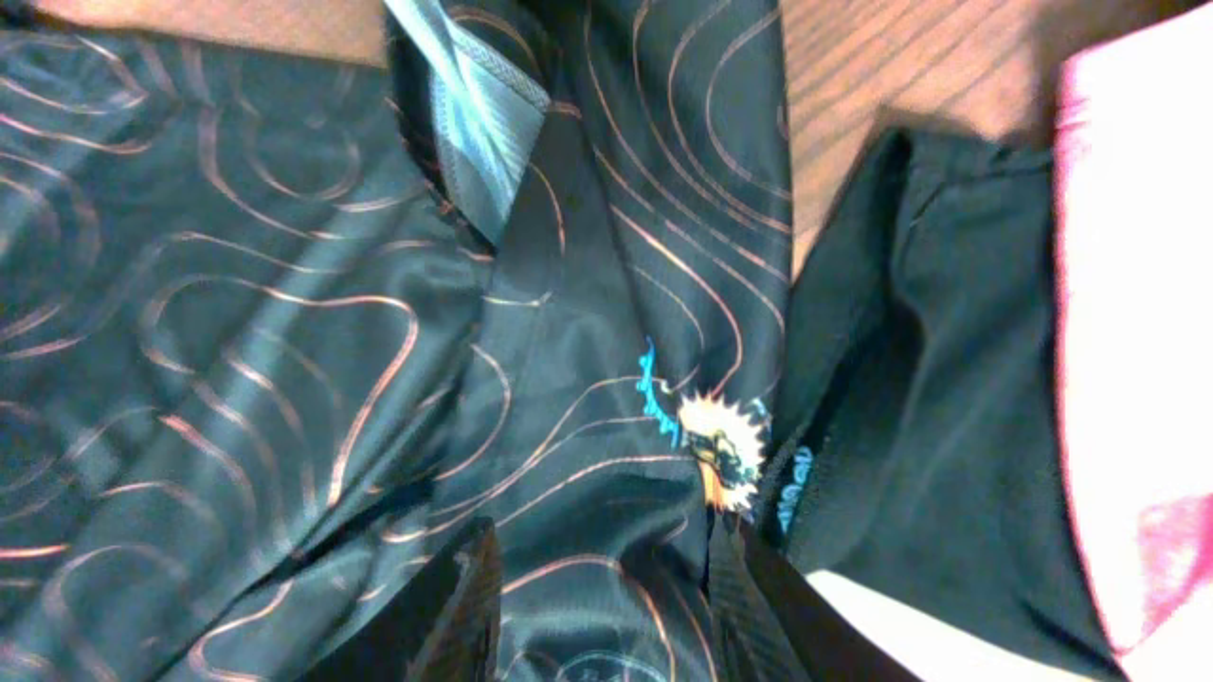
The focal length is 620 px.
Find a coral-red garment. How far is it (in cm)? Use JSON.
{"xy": [1134, 143], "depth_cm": 17.3}
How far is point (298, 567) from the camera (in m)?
0.218
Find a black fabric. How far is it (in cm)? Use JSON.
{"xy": [916, 391], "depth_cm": 18.1}
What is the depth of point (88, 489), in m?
0.219
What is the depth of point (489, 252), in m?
0.201
